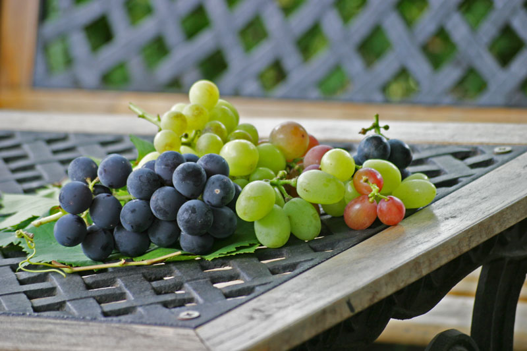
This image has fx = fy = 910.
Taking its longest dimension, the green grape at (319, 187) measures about 2.5 cm.
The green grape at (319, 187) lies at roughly 47.3 cm from the camera.
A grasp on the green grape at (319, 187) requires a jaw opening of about 1.7 cm.
